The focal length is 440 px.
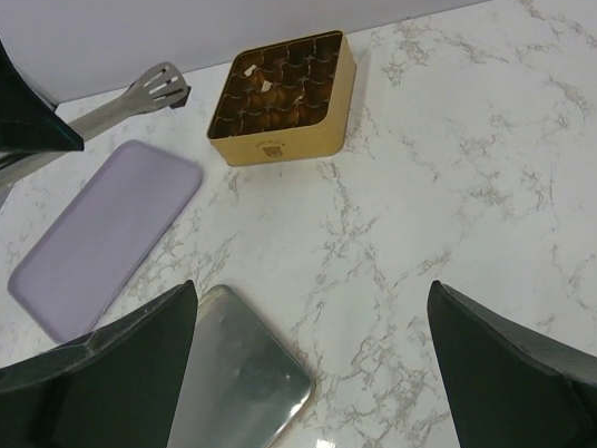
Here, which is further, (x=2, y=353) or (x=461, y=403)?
(x=2, y=353)

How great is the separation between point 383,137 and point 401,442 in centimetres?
35.2

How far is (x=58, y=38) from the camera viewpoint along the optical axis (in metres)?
0.828

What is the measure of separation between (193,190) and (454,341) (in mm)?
560

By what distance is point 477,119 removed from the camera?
1.671 ft

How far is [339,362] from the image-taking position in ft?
1.397

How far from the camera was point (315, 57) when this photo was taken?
60.9 cm

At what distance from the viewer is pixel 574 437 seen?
63mm

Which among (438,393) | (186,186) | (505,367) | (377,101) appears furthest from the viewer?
(186,186)

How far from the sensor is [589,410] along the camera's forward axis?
0.060 metres

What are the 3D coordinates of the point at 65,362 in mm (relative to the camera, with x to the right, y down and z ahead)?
(-45, 27, 84)

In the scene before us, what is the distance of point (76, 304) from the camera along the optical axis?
2.004 ft

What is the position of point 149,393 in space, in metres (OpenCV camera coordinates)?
(-0.037, 0.042, 0.108)

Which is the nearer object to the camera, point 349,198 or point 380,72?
point 349,198

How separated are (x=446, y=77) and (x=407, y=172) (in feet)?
0.508

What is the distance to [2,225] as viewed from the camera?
797 millimetres

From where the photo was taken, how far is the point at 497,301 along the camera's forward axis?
39.6 centimetres

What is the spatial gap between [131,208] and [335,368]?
1.359 feet

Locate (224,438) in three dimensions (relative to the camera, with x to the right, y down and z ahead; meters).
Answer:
(-0.074, 0.215, 0.431)

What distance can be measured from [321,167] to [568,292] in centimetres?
31.5

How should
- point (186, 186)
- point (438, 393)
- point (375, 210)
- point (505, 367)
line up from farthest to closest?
point (186, 186), point (375, 210), point (438, 393), point (505, 367)

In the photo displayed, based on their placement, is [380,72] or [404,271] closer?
[404,271]
